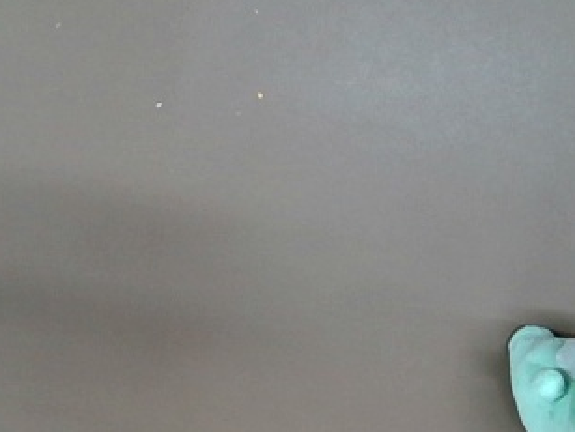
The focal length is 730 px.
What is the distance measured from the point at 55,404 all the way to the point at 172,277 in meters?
0.158

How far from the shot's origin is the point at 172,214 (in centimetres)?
60.0

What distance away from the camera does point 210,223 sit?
0.600m

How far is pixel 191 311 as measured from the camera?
0.610 metres

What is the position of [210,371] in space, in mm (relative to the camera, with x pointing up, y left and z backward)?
(-135, 67, -616)

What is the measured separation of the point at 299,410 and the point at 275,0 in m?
0.339

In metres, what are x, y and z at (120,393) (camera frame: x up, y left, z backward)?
(-0.156, 0.147, -0.619)

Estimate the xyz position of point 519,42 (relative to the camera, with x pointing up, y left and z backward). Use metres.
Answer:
(0.135, -0.182, -0.583)

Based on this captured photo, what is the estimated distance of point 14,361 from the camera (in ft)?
2.019

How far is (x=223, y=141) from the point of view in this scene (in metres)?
0.592

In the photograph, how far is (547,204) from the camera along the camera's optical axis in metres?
0.599

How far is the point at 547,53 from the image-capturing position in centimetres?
58.4

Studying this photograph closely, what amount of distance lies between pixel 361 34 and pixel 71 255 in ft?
0.970

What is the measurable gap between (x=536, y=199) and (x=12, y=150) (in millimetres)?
431

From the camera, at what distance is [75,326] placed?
0.611 m

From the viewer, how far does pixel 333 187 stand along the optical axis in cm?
59.7

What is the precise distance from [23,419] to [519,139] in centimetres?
48.7

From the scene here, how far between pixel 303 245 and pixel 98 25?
23.9 cm
